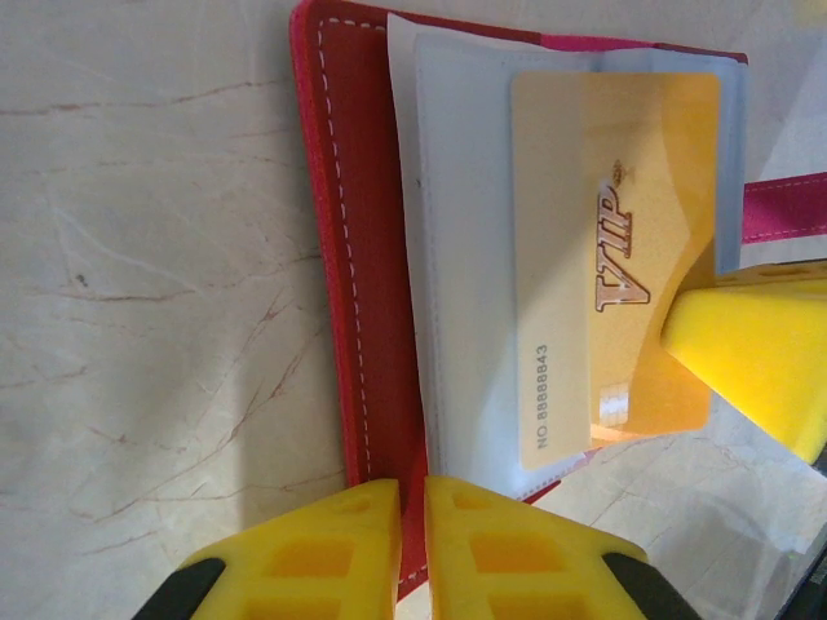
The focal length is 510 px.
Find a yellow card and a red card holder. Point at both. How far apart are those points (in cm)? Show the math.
Yellow card: at (615, 147), depth ≈ 10.9 cm
Red card holder: at (337, 38), depth ≈ 7.5 cm
Difference across the image ≈ 5.6 cm
Depth difference = 10.9 - 7.5 = 3.4 cm
Distance = √(difference across the image² + depth difference²) = √(5.6² + 3.4²) = 6.6 cm
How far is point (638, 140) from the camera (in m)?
0.111
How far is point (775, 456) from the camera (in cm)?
26.7
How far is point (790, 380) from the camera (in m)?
0.102
